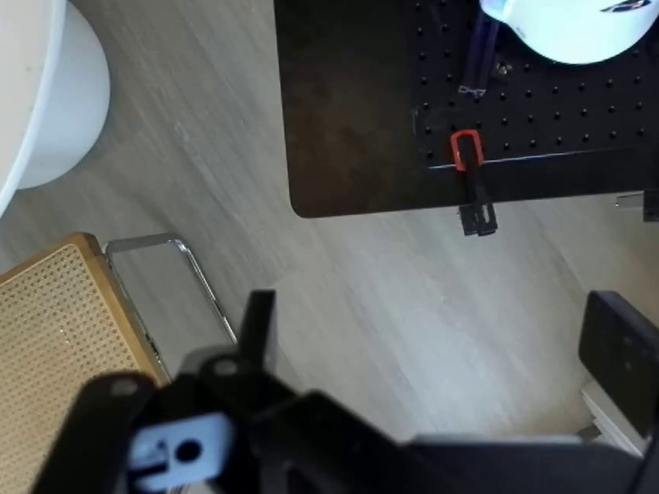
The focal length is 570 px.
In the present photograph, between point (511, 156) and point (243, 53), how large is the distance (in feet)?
3.187

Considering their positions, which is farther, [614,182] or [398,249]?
[398,249]

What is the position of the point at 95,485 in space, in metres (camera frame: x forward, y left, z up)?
(0.083, 0.034, -0.035)

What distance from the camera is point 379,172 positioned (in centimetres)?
60.5

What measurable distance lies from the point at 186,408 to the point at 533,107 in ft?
1.794

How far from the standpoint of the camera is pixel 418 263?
1354 mm

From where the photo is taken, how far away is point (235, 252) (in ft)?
4.656

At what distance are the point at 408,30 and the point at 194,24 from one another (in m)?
0.963

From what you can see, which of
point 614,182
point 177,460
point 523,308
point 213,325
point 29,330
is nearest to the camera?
point 177,460

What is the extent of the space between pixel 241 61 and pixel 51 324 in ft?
2.494

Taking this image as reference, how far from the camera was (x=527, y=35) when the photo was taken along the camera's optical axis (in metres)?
0.534

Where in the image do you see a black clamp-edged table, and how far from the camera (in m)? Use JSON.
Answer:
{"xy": [355, 125], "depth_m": 0.604}

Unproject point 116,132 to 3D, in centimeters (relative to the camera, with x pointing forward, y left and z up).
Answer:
(144.0, 54.3, 29.2)

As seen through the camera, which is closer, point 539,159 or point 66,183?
point 539,159

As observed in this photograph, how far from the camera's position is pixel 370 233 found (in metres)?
1.367

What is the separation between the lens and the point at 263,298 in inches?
5.78

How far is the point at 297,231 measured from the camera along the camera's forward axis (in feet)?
4.571

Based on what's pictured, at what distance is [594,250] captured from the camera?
4.243 ft
